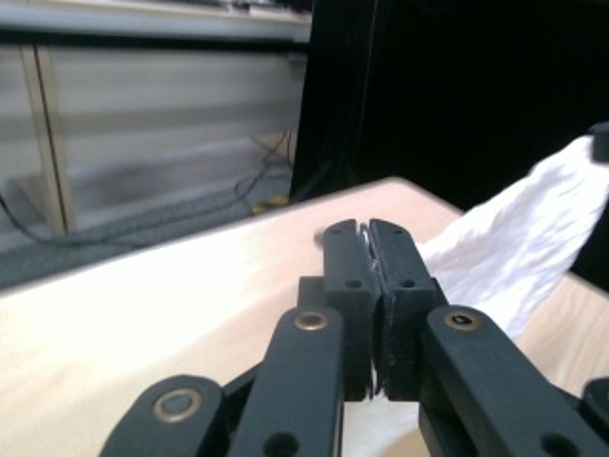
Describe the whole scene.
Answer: A black robotic gripper with its fingers close together reaches over a pale tabletop. On the right, a piece of white fabric stretches upward toward a dark object at the photo's edge. The blurry background shows pale panels, cables on a grey floor and a large black area.
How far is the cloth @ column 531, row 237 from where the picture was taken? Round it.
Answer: 25cm.
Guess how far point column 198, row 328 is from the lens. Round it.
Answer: 38cm.
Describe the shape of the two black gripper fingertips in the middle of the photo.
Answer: They are narrow, upright blocks with rounded tops, set side by side.
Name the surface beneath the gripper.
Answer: A pale, wood-toned tabletop
